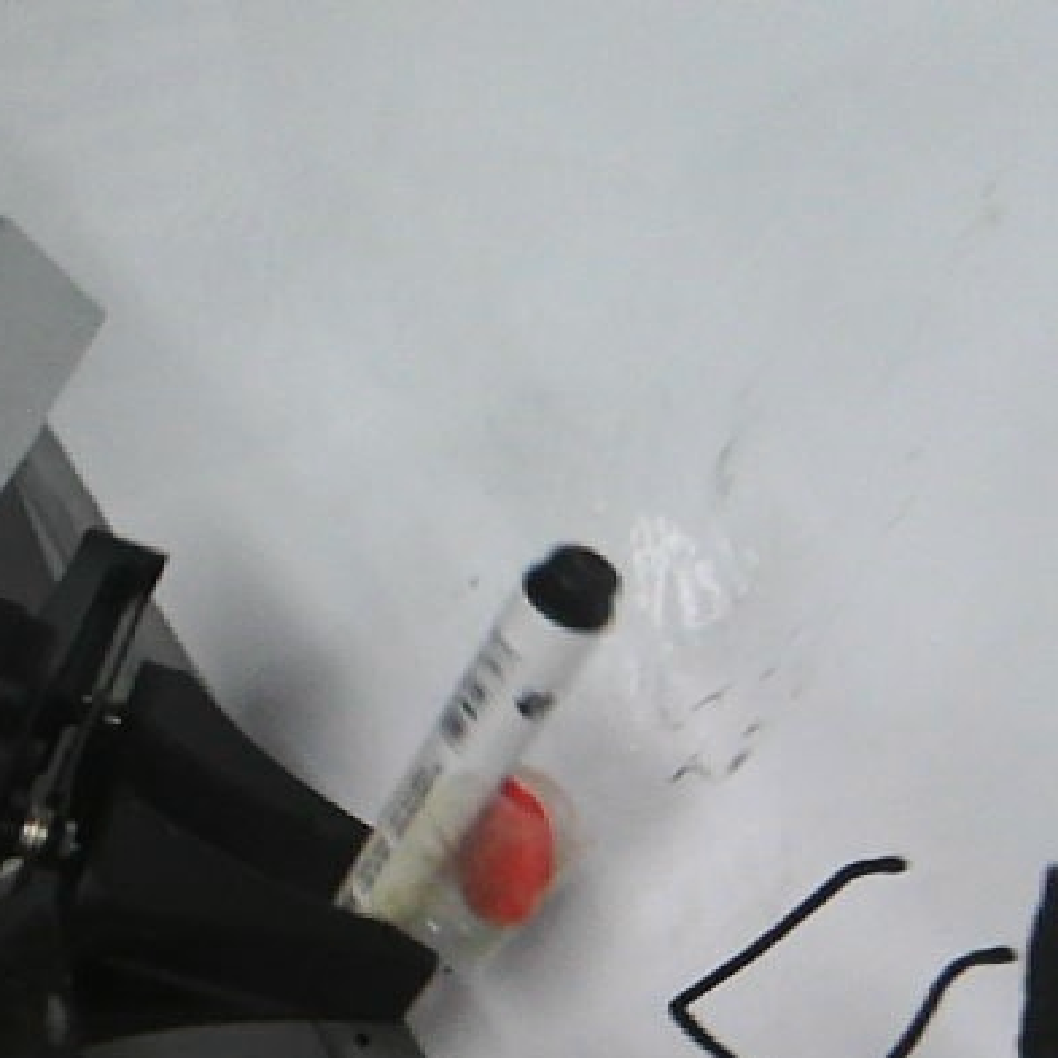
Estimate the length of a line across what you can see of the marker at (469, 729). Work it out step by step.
Real size ≈ 1.5 cm
Edges: (443, 713), (517, 758)
Size in pixels = sqrt((517 - 443)^2 + (758 - 713)^2) = 87 px
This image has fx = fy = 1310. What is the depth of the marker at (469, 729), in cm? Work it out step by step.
Distance from the camera = focal length * real size / size in pixels = 1310 * 1.5 / 87 = 22.6 cm
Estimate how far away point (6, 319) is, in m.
0.187
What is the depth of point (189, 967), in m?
0.232
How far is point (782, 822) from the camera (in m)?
0.266
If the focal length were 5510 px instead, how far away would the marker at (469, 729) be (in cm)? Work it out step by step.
Distance from the camera = focal length * real size / size in pixels = 5510 * 1.5 / 87 = 95.0 cm
